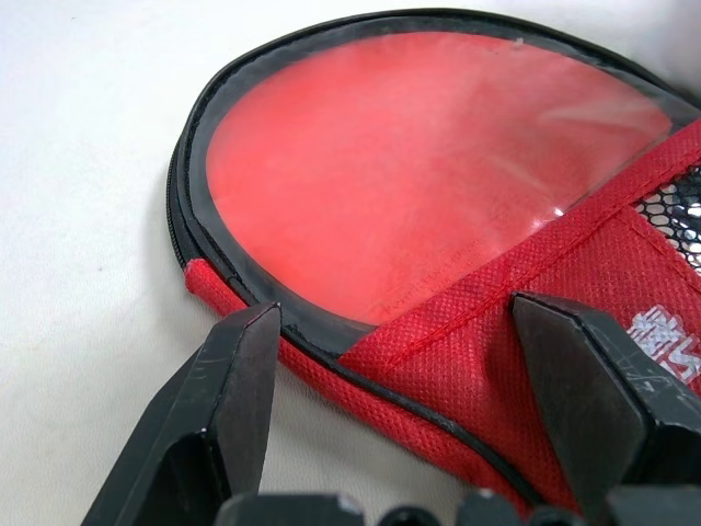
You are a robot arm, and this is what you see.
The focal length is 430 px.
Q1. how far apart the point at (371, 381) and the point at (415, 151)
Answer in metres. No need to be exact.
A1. 0.08

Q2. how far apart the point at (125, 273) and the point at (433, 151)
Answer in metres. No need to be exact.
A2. 0.10

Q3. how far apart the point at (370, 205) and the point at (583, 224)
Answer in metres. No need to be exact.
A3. 0.06

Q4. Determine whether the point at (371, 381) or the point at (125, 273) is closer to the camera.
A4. point at (371, 381)

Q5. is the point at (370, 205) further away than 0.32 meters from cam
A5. nope

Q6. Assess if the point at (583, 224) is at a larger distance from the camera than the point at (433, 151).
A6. nope

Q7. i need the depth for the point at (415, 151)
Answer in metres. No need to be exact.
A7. 0.15

